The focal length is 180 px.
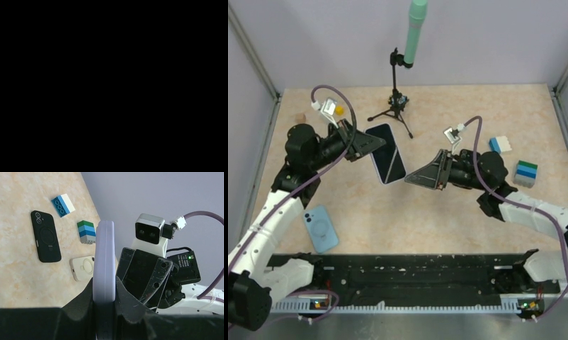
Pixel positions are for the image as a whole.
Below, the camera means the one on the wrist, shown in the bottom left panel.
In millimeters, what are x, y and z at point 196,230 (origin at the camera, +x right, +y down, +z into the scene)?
(351, -108, 740)

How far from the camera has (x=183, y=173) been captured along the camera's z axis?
698 millimetres

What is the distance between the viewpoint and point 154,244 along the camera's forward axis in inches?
11.60

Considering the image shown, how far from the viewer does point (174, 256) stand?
1.165ft

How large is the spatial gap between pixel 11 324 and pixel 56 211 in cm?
59.1

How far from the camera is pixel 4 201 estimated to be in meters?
0.422

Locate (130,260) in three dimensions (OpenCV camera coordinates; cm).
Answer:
(3.0, 0.8, 28.6)

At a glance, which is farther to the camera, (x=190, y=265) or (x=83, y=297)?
(x=190, y=265)

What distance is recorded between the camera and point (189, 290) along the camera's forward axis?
416 millimetres

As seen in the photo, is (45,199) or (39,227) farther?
(45,199)

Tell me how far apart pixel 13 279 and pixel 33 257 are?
81 millimetres

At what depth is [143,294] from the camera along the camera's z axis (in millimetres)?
258

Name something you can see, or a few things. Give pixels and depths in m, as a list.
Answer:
- cream case [83,268]: 0.598 m
- black case [45,235]: 0.492 m

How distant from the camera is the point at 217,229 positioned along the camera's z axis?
0.710m

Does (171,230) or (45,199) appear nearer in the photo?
(171,230)

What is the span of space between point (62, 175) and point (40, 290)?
1.509 ft

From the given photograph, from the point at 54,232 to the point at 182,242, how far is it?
0.546m

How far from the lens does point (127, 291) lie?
10.8cm
